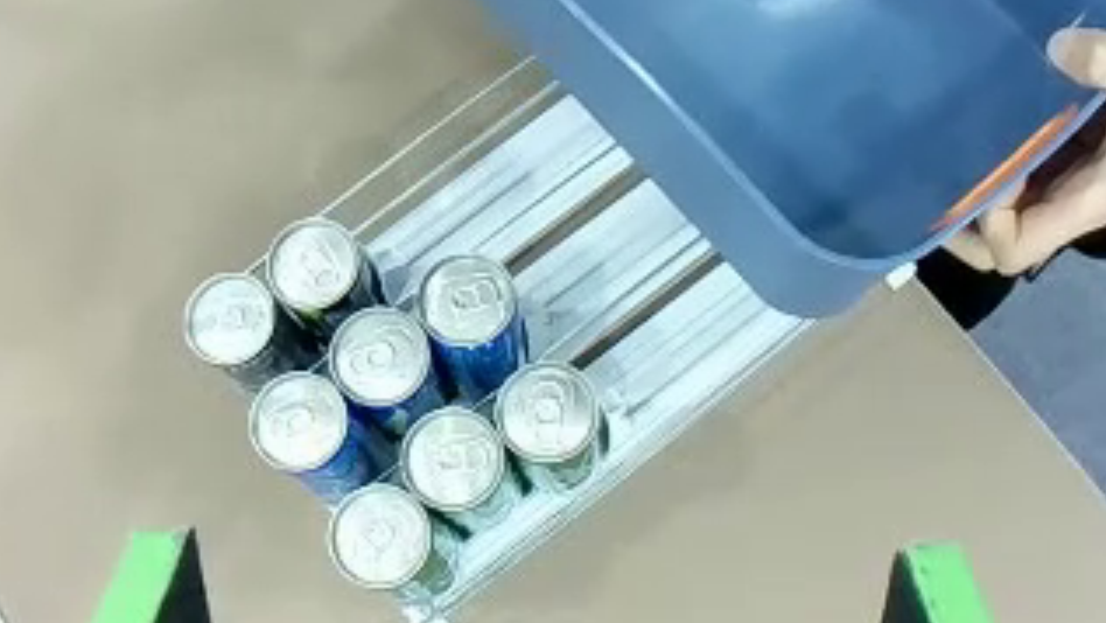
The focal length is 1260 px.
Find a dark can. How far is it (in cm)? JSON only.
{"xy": [379, 355], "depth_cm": 63.7}
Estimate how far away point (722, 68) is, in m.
0.556
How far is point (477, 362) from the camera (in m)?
0.655
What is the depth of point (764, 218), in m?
0.455
